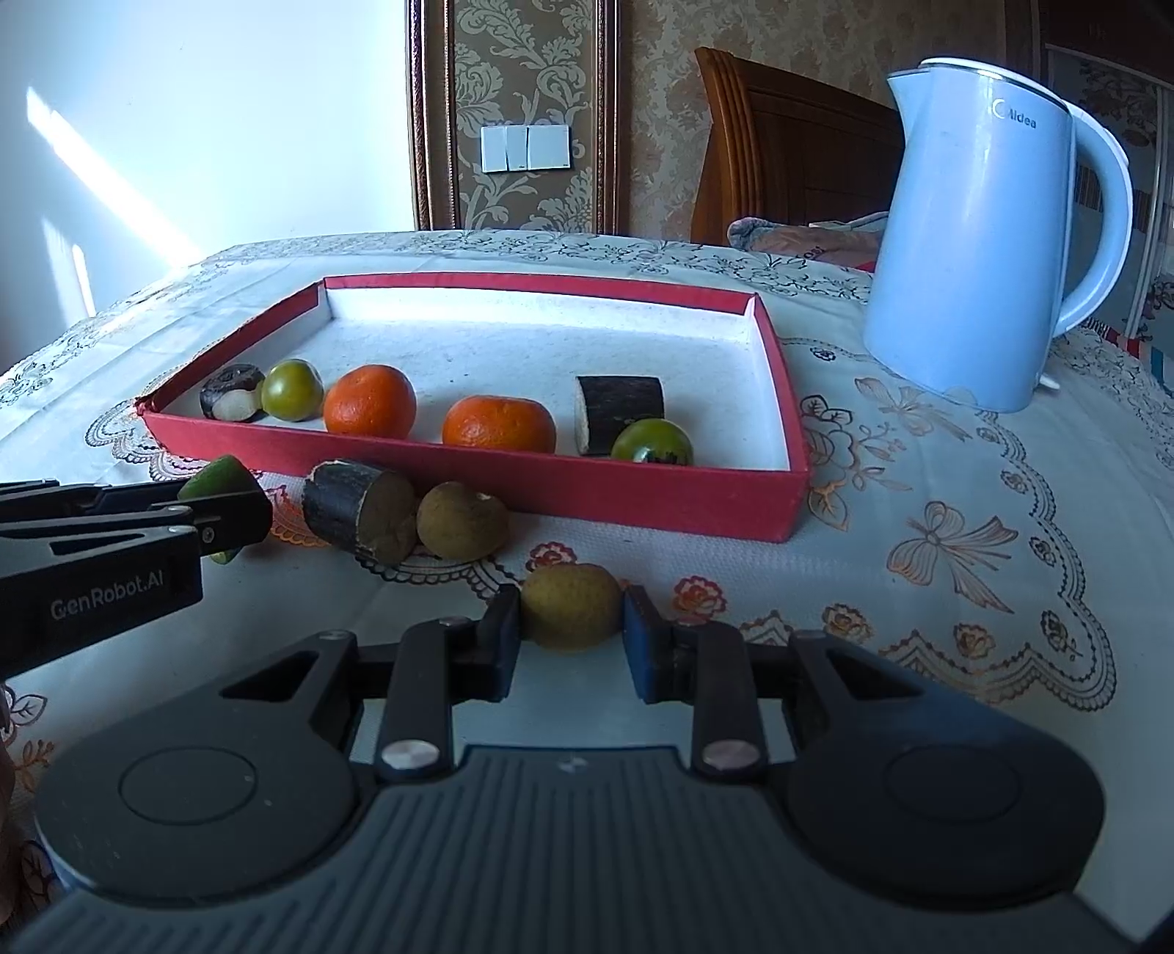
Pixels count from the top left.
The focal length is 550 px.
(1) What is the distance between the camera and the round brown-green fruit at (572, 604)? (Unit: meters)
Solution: 0.134 meters
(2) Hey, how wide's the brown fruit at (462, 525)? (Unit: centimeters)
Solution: 3.2 centimeters
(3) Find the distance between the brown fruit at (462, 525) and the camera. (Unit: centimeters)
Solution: 17.9 centimeters
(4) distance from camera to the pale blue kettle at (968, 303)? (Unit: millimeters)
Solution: 274 millimeters
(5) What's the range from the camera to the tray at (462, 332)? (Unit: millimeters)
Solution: 354 millimeters
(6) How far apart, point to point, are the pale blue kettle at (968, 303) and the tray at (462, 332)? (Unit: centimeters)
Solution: 33.9 centimeters
